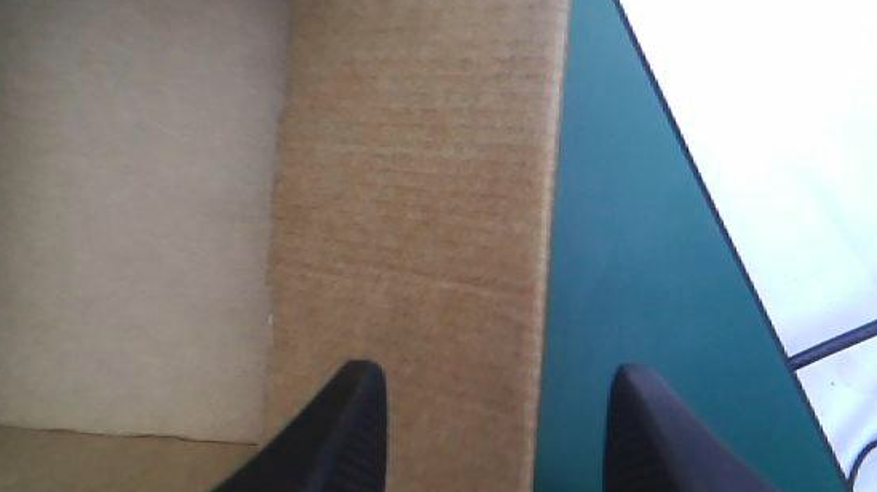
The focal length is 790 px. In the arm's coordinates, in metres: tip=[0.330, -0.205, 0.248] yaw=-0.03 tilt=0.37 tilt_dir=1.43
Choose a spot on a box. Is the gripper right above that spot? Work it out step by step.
Box: at (368, 69)
Going straight down, the gripper lands at: (477, 336)
Gap right in the image ≈ -0.034 m
Gap up in the image ≈ 0.075 m
Image right, in the arm's axes = (cos(yaw), sin(yaw)) = (cos(-0.03), sin(-0.03)) = (1.000, -0.030)
Image up, in the arm's axes = (-sin(yaw), cos(yaw)) = (0.030, 1.000)
Move = gap right × image right + gap up × image up = -0.034 × (1.000, -0.030) + 0.075 × (0.030, 1.000) = (-0.032, 0.076) m
Goal = tip + move = (0.330, -0.205) + (-0.032, 0.076) = (0.298, -0.129) m
Length of the move = √((-0.032)² + 0.076²) = 0.082 m
Lined up (within 0.02 m)? 0.082 ≥ 0.02, so no
